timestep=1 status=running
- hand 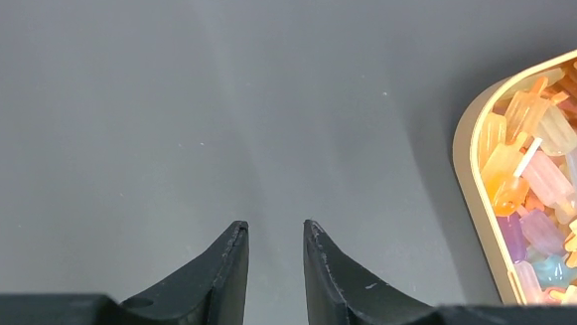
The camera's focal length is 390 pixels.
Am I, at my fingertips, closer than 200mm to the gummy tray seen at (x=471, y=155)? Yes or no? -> Yes.
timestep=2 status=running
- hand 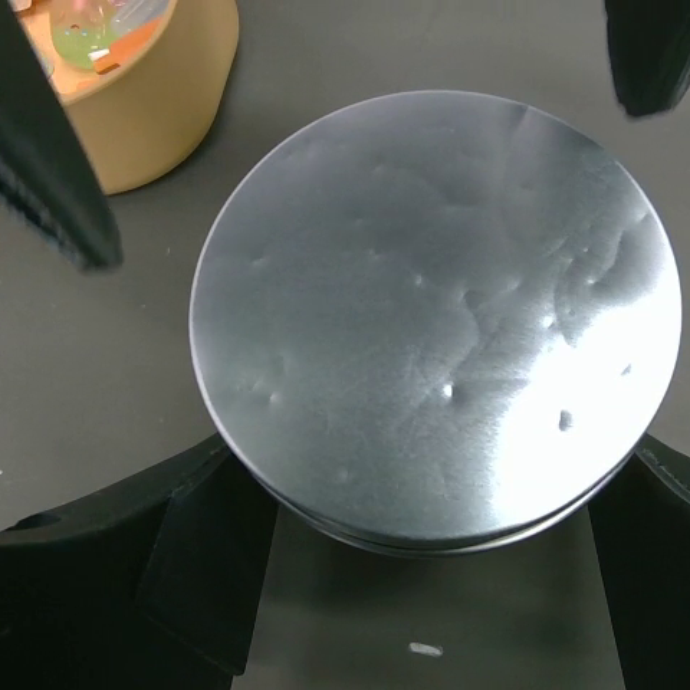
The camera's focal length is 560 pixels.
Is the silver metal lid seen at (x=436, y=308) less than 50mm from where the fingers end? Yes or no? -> No.
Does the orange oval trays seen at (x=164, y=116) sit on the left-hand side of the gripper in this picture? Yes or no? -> Yes.
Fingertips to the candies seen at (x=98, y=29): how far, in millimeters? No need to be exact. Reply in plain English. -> Close to 164mm.
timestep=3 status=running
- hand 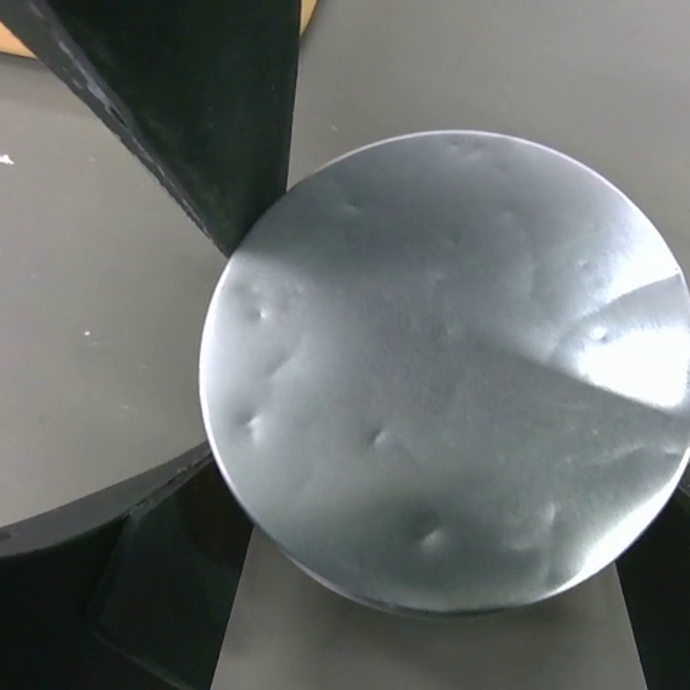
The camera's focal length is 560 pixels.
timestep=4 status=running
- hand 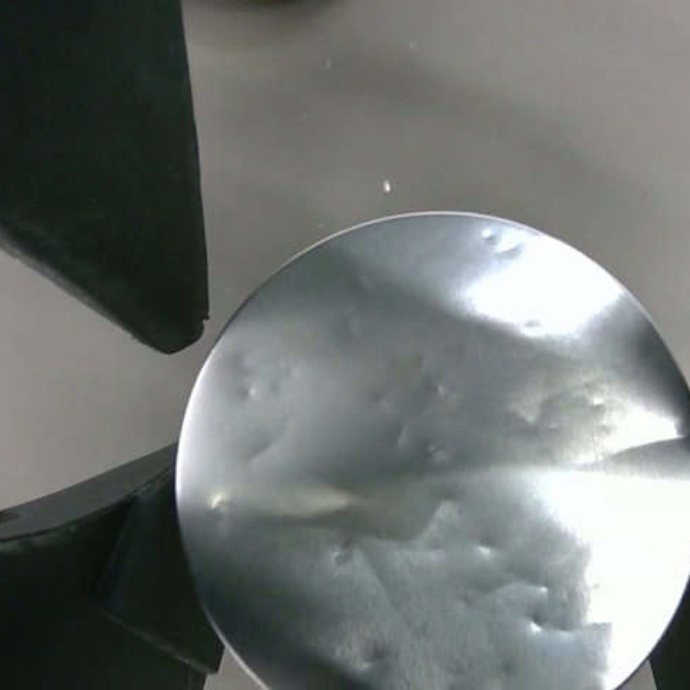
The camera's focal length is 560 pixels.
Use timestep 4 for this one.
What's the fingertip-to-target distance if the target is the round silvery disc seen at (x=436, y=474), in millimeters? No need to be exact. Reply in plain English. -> Around 68mm to the round silvery disc seen at (x=436, y=474).
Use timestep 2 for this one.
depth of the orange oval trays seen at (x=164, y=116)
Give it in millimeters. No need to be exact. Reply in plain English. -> It's 158mm away.
